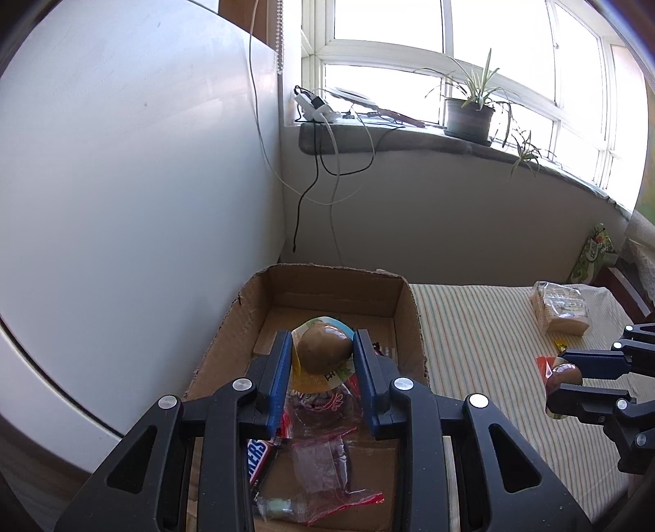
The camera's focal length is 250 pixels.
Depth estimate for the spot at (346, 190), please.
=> roughly 58.8 cm
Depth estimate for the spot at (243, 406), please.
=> roughly 7.2 cm
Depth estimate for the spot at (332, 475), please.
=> roughly 12.6 cm
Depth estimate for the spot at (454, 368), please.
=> roughly 23.5 cm
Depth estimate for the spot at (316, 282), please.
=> roughly 29.1 cm
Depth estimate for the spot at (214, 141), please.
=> roughly 25.8 cm
